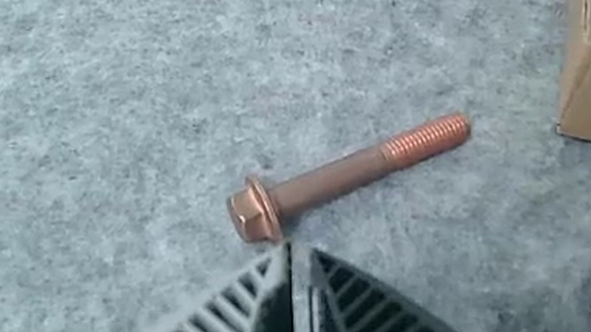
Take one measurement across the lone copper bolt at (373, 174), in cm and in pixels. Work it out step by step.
True size ~ 6.5 cm
Edges: (232, 220), (453, 149)
Size in the image = sqrt((453 - 232)**2 + (220 - 149)**2) = 232 px
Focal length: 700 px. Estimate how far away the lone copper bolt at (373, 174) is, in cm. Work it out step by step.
Distance from the camera = focal length * true size / size in the image = 700 * 6.5 / 232 = 19.6 cm
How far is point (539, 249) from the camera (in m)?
0.186
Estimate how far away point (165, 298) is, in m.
0.177
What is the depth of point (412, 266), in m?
0.182
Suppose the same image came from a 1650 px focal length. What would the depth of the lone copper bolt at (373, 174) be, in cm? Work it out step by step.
Distance from the camera = focal length * true size / size in the image = 1650 * 6.5 / 232 = 46.2 cm
